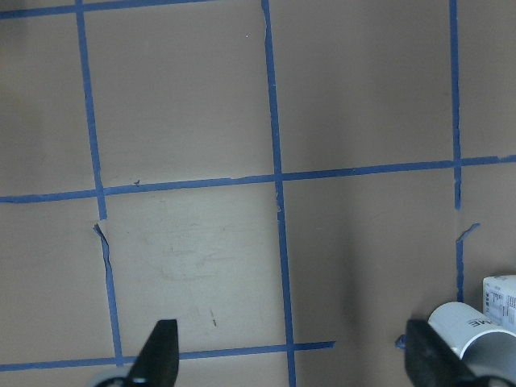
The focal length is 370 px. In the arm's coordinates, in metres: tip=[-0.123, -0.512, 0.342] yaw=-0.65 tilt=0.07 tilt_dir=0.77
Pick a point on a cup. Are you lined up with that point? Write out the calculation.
Cup: pixel (476, 334)
Spot straight below the gripper: (269, 226)
Offset right in the image ≈ 0.234 m
Offset up in the image ≈ -0.121 m
Image right, in the arm's axes = (cos(yaw), sin(yaw)) = (cos(-0.65), sin(-0.65)) = (0.796, -0.605)
Image up, in the arm's axes = (-sin(yaw), cos(yaw)) = (0.605, 0.796)
Move = offset right × image right + offset up × image up = 0.234 × (0.796, -0.605) + (-0.121) × (0.605, 0.796) = (0.113, -0.238) m
Target = tip + move = (-0.123, -0.512) + (0.113, -0.238) = (-0.010, -0.750) m
Distance to move = √(0.113² + (-0.238)²) = 0.263 m
Lined up (within 0.02 m)? 0.263 ≥ 0.02, so no
